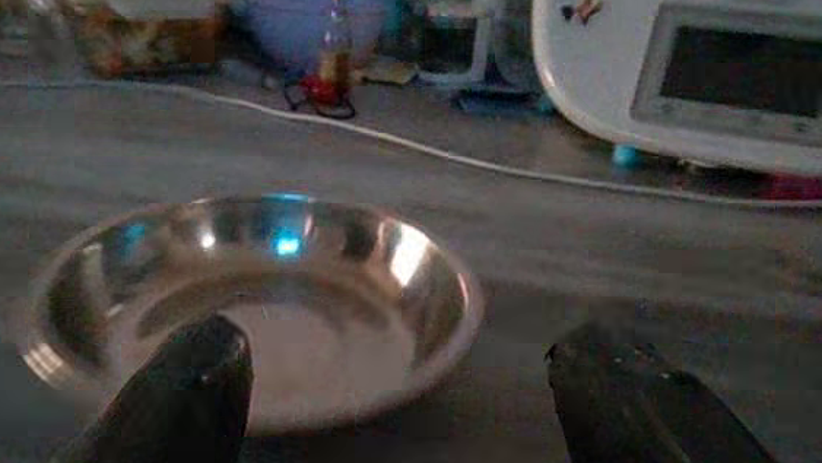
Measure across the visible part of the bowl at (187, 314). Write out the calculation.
Actual size ≈ 13.2 cm
Endpoints: (25, 314), (482, 314)
Size in pixels = 482 - 25 = 457 px
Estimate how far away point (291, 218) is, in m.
0.241
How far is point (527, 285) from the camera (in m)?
0.254
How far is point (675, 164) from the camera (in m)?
0.398
